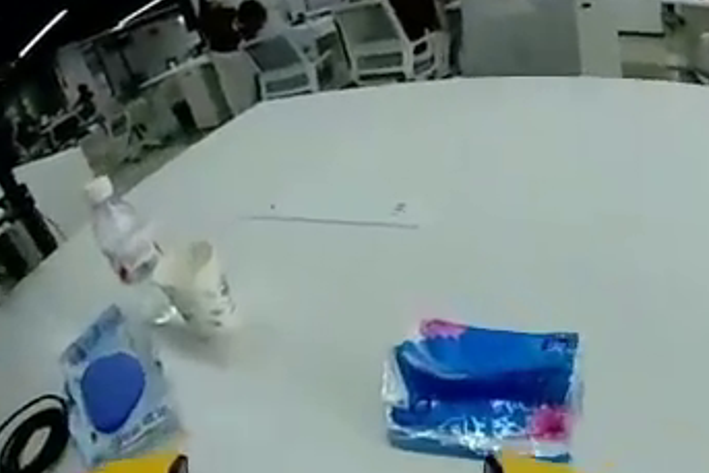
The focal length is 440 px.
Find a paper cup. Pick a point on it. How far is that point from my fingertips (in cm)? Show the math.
Where the fingertips would meet: at (360, 440), depth ~ 12.8 cm
Paper cup: at (191, 277), depth ~ 39.5 cm
Ahead = object depth - fingertip depth = 39.5 - 12.8 = 26.7 cm
Right of the fingertips ~ -13.6 cm
Down from the fingertips ~ -4.2 cm
Straight-line distance = sqrt(ahead**2 + right**2 + down**2) = sqrt(26.7**2 + (-13.6)**2 + (-4.2)**2) = 30.3 cm
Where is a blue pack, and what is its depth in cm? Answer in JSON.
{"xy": [118, 391], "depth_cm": 38.4}
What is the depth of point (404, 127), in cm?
75.2
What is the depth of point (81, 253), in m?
0.749
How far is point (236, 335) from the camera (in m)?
0.426
